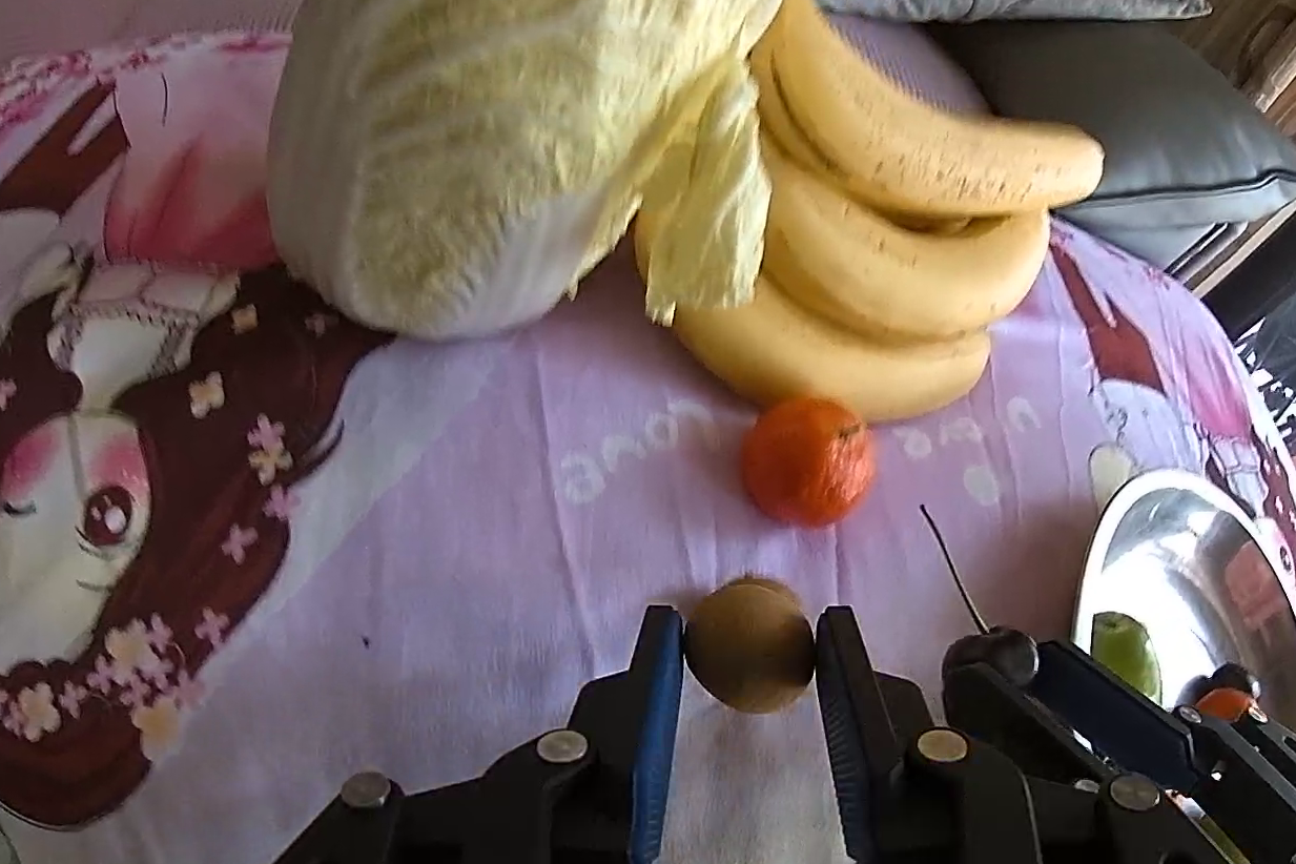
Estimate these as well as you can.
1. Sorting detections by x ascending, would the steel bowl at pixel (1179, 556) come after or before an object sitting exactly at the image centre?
after
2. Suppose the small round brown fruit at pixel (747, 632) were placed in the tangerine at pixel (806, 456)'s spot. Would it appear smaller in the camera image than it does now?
yes
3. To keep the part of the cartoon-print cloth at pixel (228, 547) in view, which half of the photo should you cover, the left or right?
right
